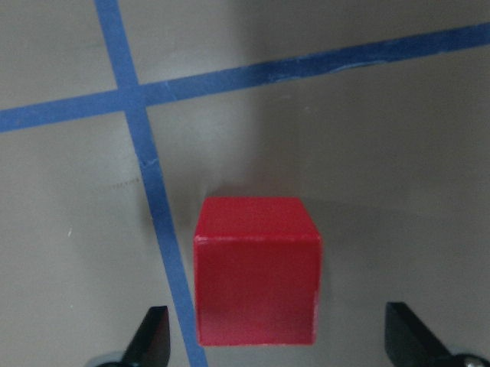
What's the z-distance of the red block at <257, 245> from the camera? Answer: 5.4in
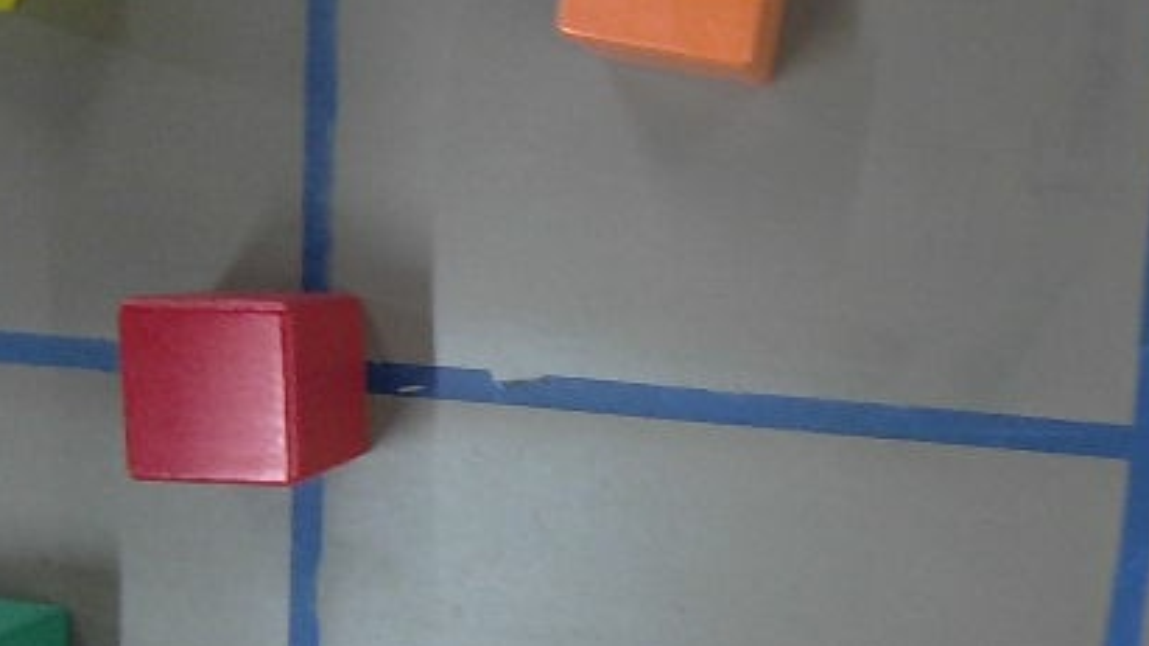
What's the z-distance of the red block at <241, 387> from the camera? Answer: 12.9in
